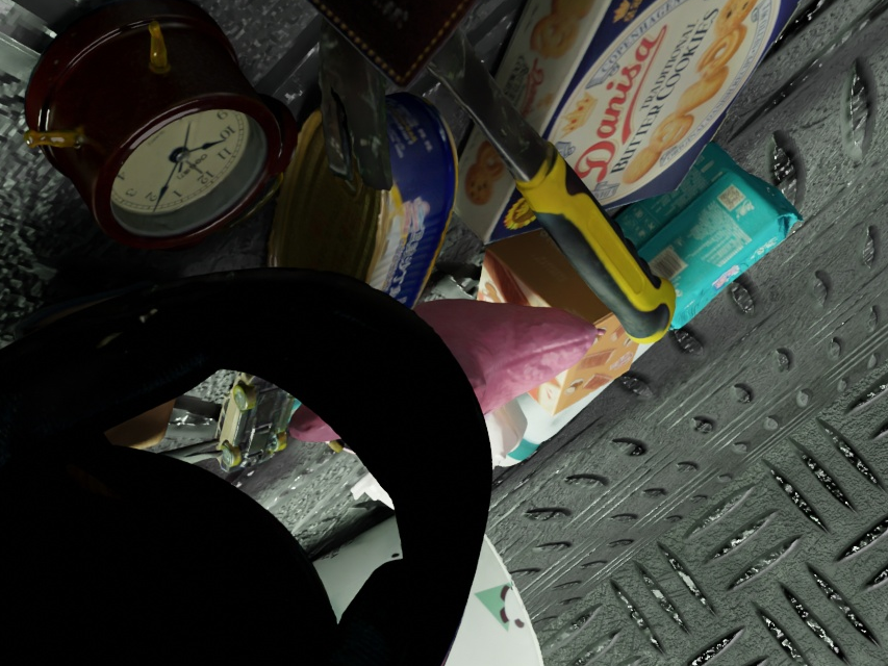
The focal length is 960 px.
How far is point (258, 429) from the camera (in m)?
0.578
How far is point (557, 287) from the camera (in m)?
0.625
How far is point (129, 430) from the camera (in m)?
0.468
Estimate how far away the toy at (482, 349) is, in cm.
55.2
